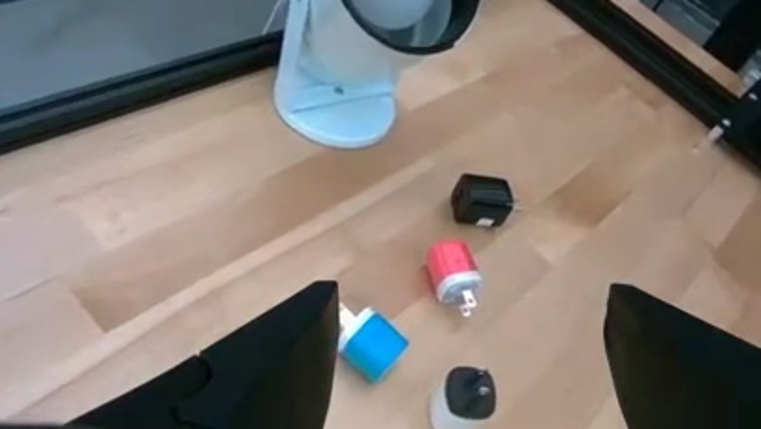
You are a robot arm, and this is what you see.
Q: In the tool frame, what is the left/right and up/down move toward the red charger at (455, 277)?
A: The gripper should go 0.7in to the right and 5.4in down.
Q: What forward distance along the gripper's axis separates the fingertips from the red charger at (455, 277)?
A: 11.0in or so.
